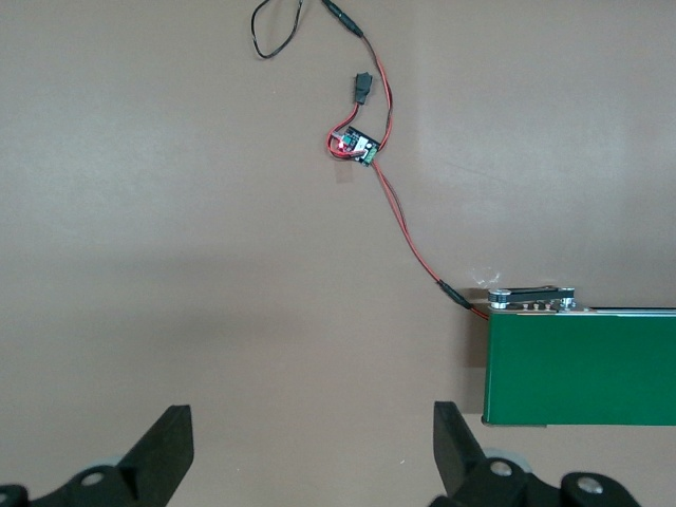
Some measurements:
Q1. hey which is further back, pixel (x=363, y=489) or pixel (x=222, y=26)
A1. Pixel (x=363, y=489) is farther.

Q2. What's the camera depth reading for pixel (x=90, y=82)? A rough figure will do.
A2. About 21 inches from the camera.

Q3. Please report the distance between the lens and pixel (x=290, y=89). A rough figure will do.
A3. It's 21 inches away.

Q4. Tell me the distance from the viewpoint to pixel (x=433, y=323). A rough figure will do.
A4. It's 23 inches away.

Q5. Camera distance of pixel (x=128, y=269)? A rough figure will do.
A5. I'd estimate 23 inches.

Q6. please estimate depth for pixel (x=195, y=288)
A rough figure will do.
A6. Close to 23 inches.

